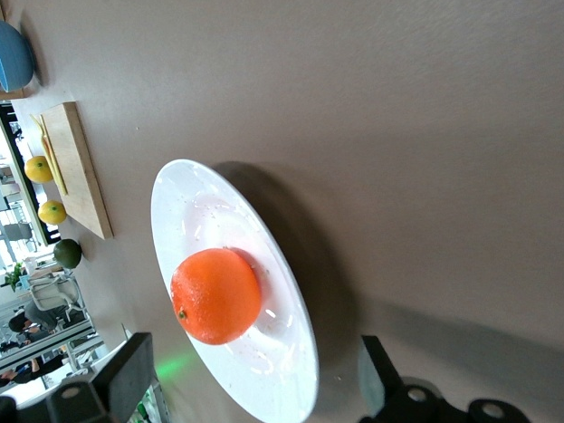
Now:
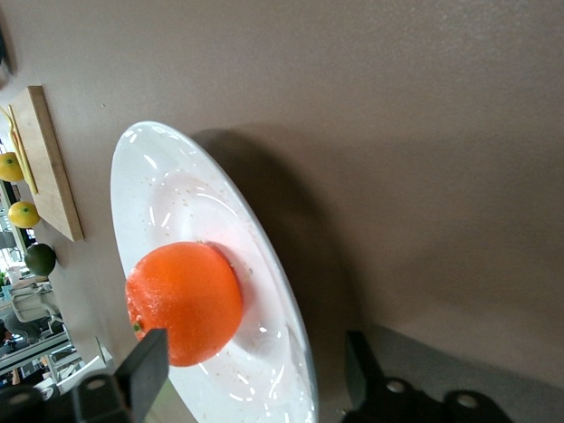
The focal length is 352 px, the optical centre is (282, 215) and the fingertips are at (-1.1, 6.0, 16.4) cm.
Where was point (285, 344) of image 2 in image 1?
[294, 328]
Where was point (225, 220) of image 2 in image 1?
[246, 230]
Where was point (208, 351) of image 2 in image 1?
[236, 333]
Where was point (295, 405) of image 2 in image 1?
[302, 375]
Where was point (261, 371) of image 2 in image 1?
[275, 349]
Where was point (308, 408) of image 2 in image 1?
[312, 378]
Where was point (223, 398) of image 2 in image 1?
[245, 371]
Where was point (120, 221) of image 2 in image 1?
[159, 230]
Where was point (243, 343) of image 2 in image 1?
[261, 328]
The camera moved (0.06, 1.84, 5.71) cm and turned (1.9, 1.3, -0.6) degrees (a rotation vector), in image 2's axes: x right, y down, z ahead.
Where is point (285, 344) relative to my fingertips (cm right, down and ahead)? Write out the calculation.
In image 1: (294, 328)
Lens distortion: small
Without the rotation = (294, 328) rotated by (-1.9, -1.3, 0.6) degrees = (285, 341)
Disparity in y = 341 − 344 = -3 px, too small to triangulate
Depth ≈ 18.9 cm
Right of the camera = (x − centre x) × depth / focal length = (285 − 282) × 18.9 / 352 = 0.2 cm
Down from the camera = (y − centre y) × depth / focal length = (344 − 215) × 18.9 / 352 = 6.9 cm
From the fingertips = (right, down, depth) − fingertips = (0.2, 6.9, 18.9) − (-1.1, 6.0, 16.4) = (1.3, 0.9, 2.5) cm
Between the fingers? no
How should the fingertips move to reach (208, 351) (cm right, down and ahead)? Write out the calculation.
In image 1: (236, 333)
Lens distortion: small
Without the rotation = (236, 333) rotated by (-1.9, -1.3, 0.6) degrees = (226, 346)
Disparity in x = 226 − 208 = 18 px
Pixels from centre = 226 − 282 = -56 px
Depth = (focal length × move right − pixels from centre × move ahead) / disparity = (352 × 0.06 − (-56) × 5.71) / 18 = (21.12 − (-319.76)) / 18 = 340.88 / 18 = 18.9 cm
Right of the camera = (x − centre x) × depth / focal length = (208 − 282) × 18.9 / 352 = -4.0 cm
Down from the camera = (y − centre y) × depth / focal length = (351 − 215) × 18.9 / 352 = 7.3 cm
From the fingertips = (right, down, depth) − fingertips = (-4.0, 7.3, 18.9) − (-1.1, 6.0, 16.4) = (-2.9, 1.3, 2.5) cm
Between the fingers? no
